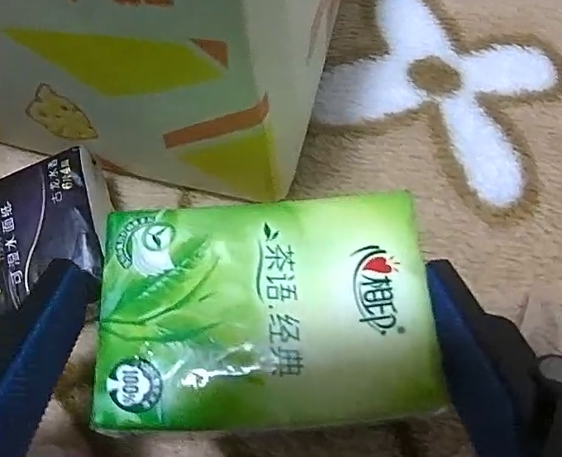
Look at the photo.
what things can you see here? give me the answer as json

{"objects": ["green tissue pack", "dark tissue pack", "box with yellow and orange shapes", "tan fuzzy blanket with white flower pattern", "gripper fingers"]}

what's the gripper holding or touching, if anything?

a green tissue pack

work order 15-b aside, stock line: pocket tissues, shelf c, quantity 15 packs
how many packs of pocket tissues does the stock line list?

15 packs

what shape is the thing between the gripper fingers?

it's a rectangular block shape.

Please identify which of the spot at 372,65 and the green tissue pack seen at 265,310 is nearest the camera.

The green tissue pack seen at 265,310

